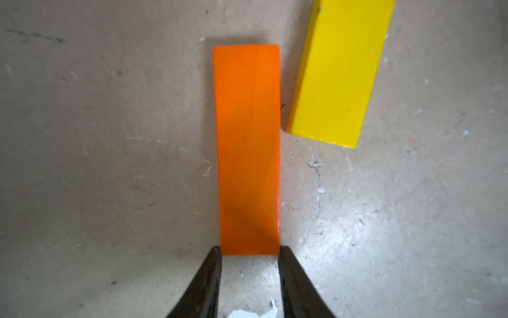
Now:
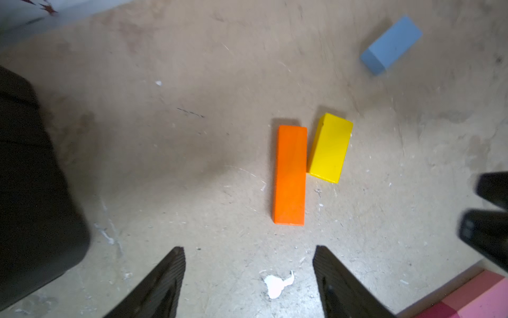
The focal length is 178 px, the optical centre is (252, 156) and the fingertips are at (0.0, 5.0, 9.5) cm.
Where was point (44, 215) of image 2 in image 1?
out of view
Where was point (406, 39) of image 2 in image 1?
out of view
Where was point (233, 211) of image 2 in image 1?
[158, 219]
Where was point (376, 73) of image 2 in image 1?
out of view
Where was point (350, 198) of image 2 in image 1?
[379, 170]
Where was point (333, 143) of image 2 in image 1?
[344, 60]
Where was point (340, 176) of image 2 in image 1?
[360, 130]
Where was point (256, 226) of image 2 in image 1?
[204, 239]
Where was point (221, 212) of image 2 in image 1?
[137, 223]
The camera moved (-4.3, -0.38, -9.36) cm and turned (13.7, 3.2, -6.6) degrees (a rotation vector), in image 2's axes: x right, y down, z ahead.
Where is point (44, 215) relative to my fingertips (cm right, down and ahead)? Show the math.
In image 1: out of view, so can't triangulate
Estimated depth ≈ 13.9 cm
Right of the camera ≈ -16.3 cm
Down from the camera ≈ 4.3 cm
Offset = (right, down, depth) - fingertips = (-16.3, 4.3, 13.9) - (0.0, 5.0, 9.5) = (-16.3, -0.7, 4.4) cm
Would the fingertips close on that exact spot? no
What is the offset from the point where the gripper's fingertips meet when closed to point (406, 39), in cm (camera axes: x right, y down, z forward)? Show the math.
In image 1: out of view, so can't triangulate
Estimated depth ≈ 19.2 cm
Right of the camera ≈ 16.6 cm
Down from the camera ≈ -11.8 cm
Offset = (right, down, depth) - fingertips = (16.6, -11.8, 19.2) - (0.0, 5.0, 9.5) = (16.6, -16.8, 9.7) cm
Would the fingertips close on that exact spot? no
